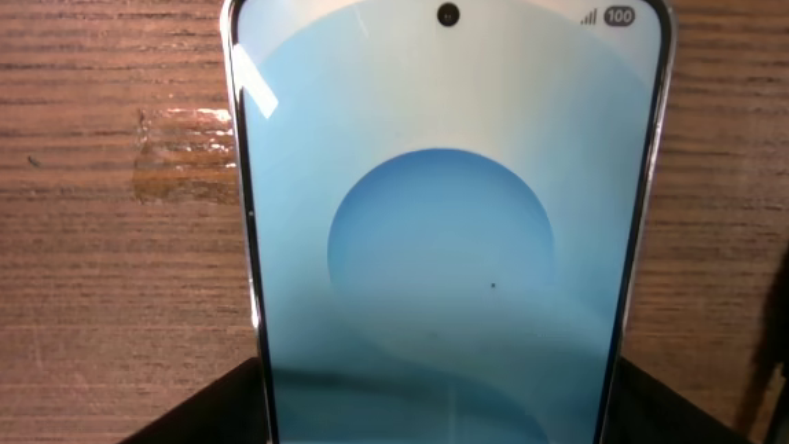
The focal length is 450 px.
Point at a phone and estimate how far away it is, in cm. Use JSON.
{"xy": [447, 101], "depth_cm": 6.8}
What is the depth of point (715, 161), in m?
0.08
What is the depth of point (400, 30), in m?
0.07
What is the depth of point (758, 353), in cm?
9.7
